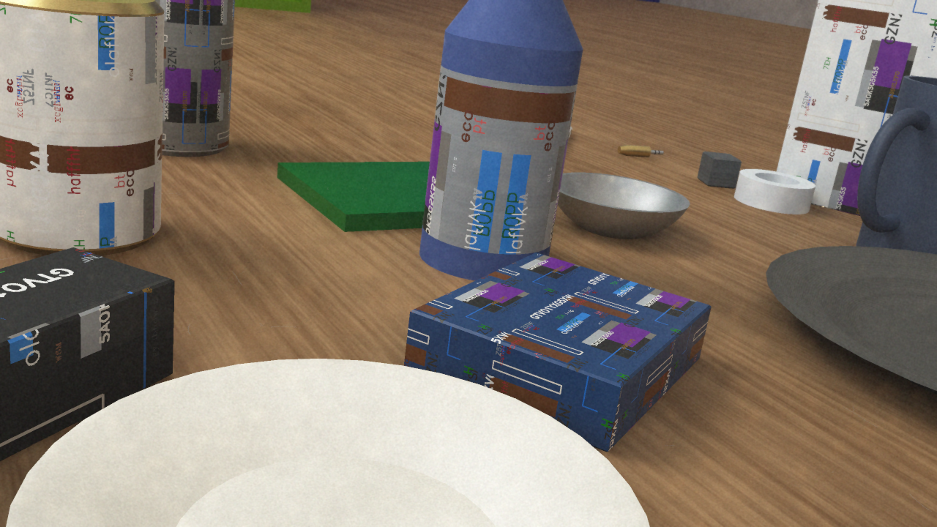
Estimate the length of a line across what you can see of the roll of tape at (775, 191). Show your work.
Actual size ≈ 5.3 cm
Edge pixels: (737, 183), (811, 200)
Size in pixels = √((811 - 737)² + (200 - 183)²) = 76 px
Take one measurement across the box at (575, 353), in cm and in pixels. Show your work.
Actual size ≈ 10.1 cm
Edge pixels: (420, 306), (674, 383)
Size in pixels = √((674 - 420)² + (383 - 306)²) = 265 px
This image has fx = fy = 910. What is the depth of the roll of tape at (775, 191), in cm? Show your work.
Distance = focal length · actual size / size in pixels = 910 · 5.3 / 76 = 63.5 cm
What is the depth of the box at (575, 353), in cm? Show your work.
Distance = focal length · actual size / size in pixels = 910 · 10.1 / 265 = 34.7 cm
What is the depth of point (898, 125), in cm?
51.5
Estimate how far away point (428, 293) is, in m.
0.41
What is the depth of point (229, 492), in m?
0.24
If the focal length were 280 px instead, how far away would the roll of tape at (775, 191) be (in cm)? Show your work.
Distance = focal length · actual size / size in pixels = 280 · 5.3 / 76 = 19.5 cm
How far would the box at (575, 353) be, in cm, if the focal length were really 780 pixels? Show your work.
Distance = focal length · actual size / size in pixels = 780 · 10.1 / 265 = 29.7 cm
